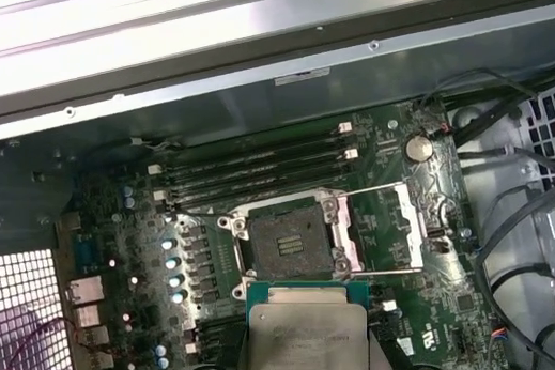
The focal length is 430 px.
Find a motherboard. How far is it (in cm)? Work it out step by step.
Location: (345, 198)
Opposite edges: (69, 294), (477, 240)
Size in the image = sqrt((477 - 69)**2 + (294 - 240)**2) = 412 px
Real size ~ 30.3 cm
Depth = focal length * real size / size in the image = 430 * 30.3 / 412 = 31.6 cm
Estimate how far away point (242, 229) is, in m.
0.326
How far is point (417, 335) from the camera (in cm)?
32.1
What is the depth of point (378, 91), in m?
0.297
